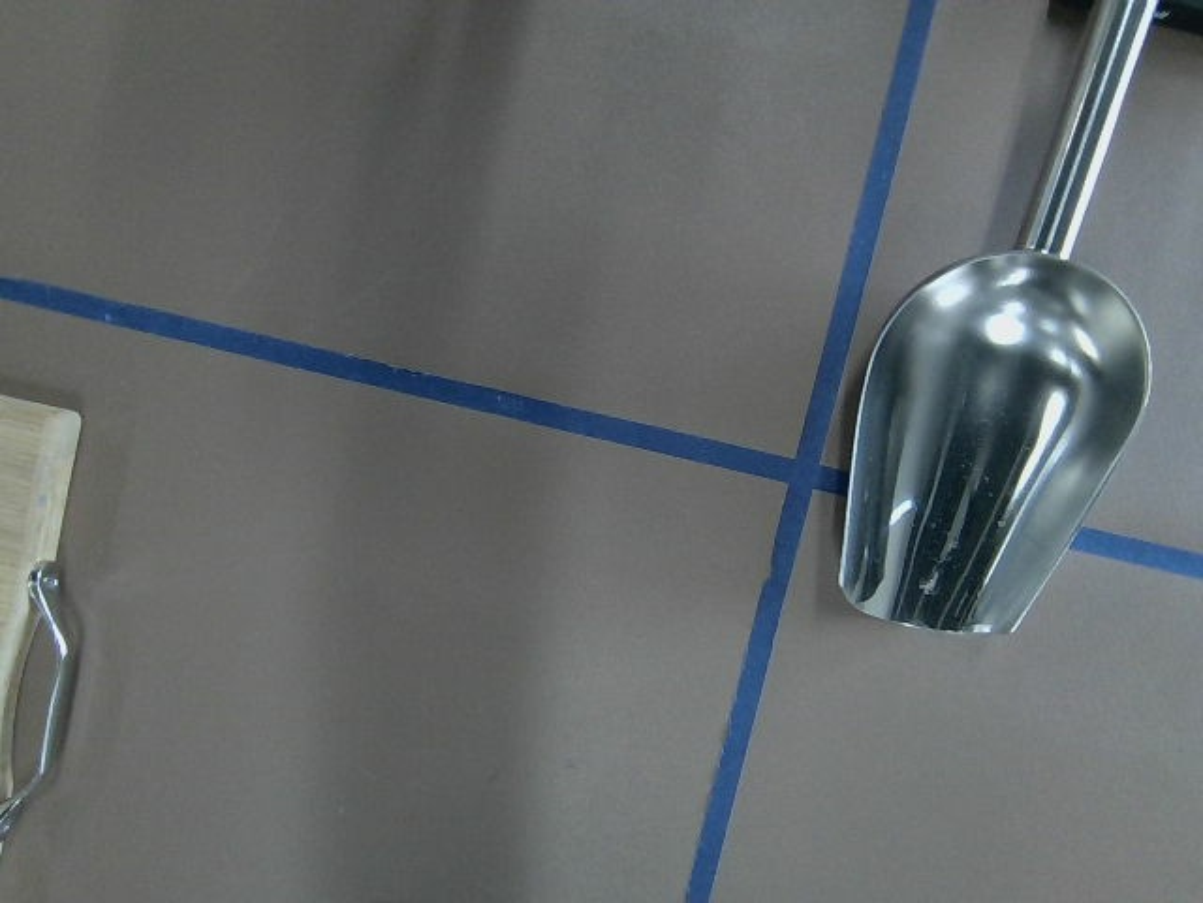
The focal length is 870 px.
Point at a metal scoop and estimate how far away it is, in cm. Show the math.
Pixel: (987, 443)
Edge pixels: (943, 271), (1151, 383)
Size in the image = sqrt((1151 - 943)^2 + (383 - 271)^2) = 236 px
Physical size ≈ 8.5 cm
Distance from the camera = focal length * physical size / size in the image = 870 * 8.5 / 236 = 31.3 cm
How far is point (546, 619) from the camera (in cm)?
35.4
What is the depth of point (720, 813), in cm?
35.6
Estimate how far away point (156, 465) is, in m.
0.354
